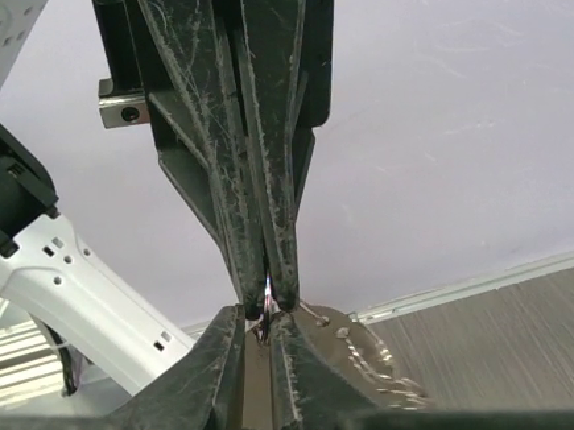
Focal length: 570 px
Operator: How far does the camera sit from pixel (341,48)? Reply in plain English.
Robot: The camera sees pixel (341,48) at a depth of 0.631 m.
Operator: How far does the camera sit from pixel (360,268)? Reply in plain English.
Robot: The camera sees pixel (360,268) at a depth of 0.758 m.
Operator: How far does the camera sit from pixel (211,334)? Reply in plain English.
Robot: The camera sees pixel (211,334) at a depth of 0.121 m.
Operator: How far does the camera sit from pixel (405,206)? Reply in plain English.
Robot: The camera sees pixel (405,206) at a depth of 0.723 m.
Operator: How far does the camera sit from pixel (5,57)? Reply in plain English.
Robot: The camera sees pixel (5,57) at a depth of 0.319 m.
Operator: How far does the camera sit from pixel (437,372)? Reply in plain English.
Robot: The camera sees pixel (437,372) at a depth of 0.591 m.
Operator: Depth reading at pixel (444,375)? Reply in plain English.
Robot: The camera is separated from pixel (444,375) by 0.587 m.
